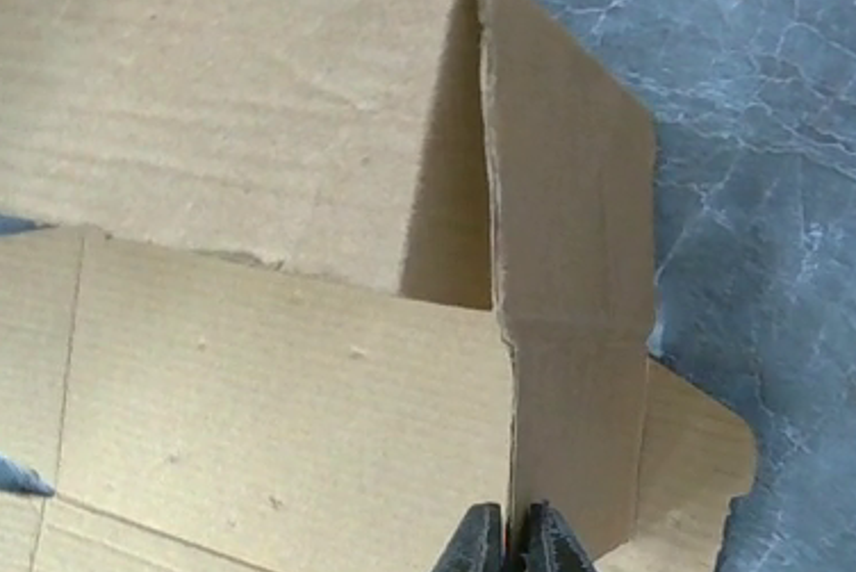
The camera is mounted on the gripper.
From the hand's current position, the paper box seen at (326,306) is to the left.
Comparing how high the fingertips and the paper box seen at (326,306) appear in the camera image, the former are lower.
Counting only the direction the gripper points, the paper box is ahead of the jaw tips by 10.2 cm.
